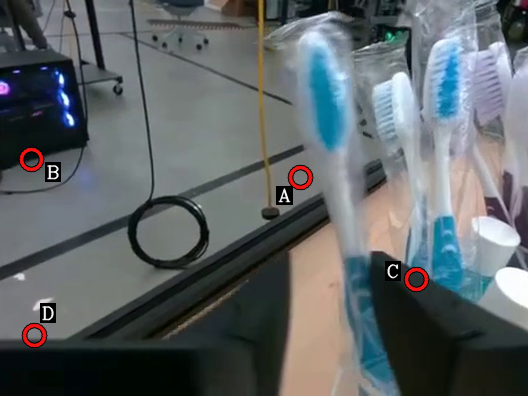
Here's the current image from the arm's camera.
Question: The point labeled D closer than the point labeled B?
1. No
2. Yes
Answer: 2

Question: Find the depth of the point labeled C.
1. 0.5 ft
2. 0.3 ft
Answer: 2

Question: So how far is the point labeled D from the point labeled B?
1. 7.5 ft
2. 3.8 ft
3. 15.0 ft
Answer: 2

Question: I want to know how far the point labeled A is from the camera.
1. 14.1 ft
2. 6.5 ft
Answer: 2

